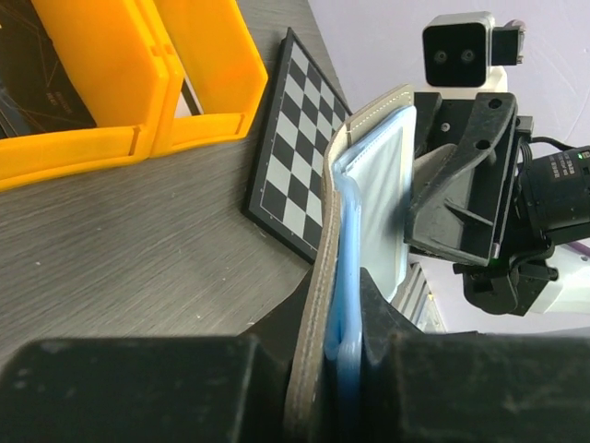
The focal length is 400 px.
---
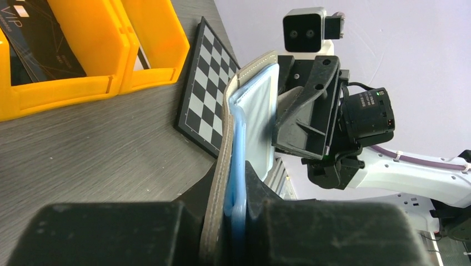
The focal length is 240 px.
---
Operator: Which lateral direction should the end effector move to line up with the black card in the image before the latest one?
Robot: left
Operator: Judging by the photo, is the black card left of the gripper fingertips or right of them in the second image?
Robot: left
